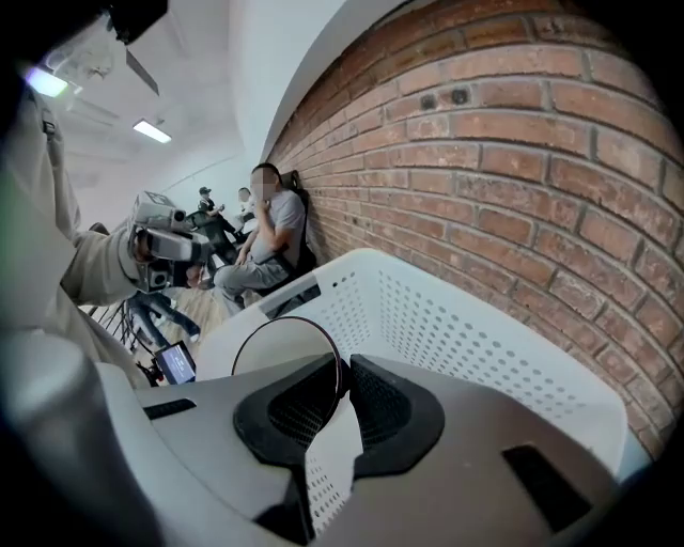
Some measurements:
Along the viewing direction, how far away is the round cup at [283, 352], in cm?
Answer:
11.8 centimeters
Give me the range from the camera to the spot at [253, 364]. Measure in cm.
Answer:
11.5 centimeters
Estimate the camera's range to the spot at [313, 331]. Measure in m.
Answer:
0.112 meters
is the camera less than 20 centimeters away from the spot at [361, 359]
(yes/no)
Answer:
yes
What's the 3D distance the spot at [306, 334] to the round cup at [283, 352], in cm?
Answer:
2.7 centimeters
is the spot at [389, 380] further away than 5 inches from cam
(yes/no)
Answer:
no
